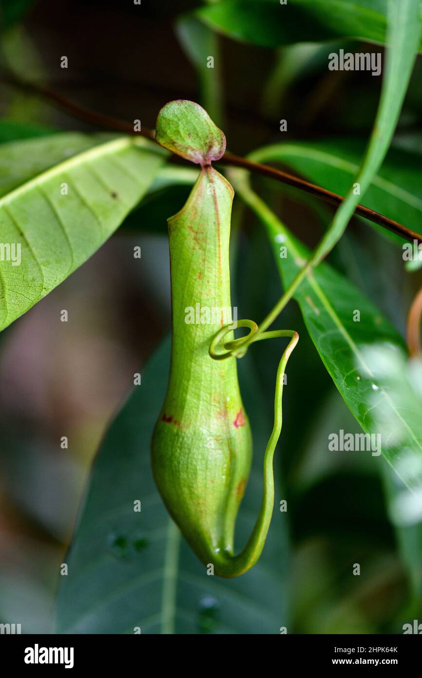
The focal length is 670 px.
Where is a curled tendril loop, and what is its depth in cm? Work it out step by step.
Position in the image: (269, 450)
Edges: (251, 320), (255, 562)
Span in pixels = sqrt((255 - 251)**2 + (562 - 320)**2) = 242 px
Actual span ~ 6.0 cm
Depth = focal length * actual span / span in pixels = 670 * 6.0 / 242 = 16.6 cm
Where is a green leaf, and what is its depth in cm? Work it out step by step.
Position in the image: (153, 546)
Edges: (153, 356), (177, 633)
Span in pixels = sqrt((177 - 153)**2 + (633 - 356)**2) = 278 px
Actual span ~ 10.5 cm
Depth = focal length * actual span / span in pixels = 670 * 10.5 / 278 = 25.3 cm
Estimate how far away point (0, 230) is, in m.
0.186
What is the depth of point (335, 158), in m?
0.239
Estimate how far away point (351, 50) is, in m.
0.290
